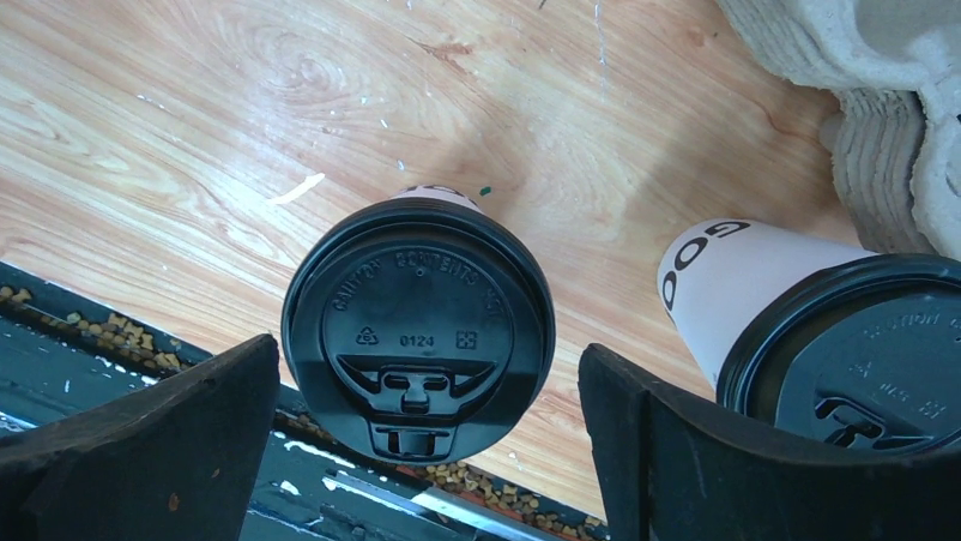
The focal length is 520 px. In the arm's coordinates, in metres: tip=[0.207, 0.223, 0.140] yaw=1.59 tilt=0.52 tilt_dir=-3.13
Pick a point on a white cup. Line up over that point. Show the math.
White cup: pixel (737, 260)
Going straight down, the gripper lands at: (428, 332)
Gap right in the image ≈ 0.124 m
Gap up in the image ≈ 0.004 m
Image right, in the arm's axes = (cos(yaw), sin(yaw)) = (cos(1.59), sin(1.59)) = (-0.019, 1.000)
Image up, in the arm's axes = (-sin(yaw), cos(yaw)) = (-1.000, -0.019)
Move = gap right × image right + gap up × image up = 0.124 × (-0.019, 1.000) + 0.004 × (-1.000, -0.019) = (-0.006, 0.124) m
Target = tip + move = (0.207, 0.223) + (-0.006, 0.124) = (0.201, 0.347) m
Distance to move = √((-0.006)² + 0.124²) = 0.124 m
Already lined up (within 0.02 m)? 0.124 ≥ 0.02, so no
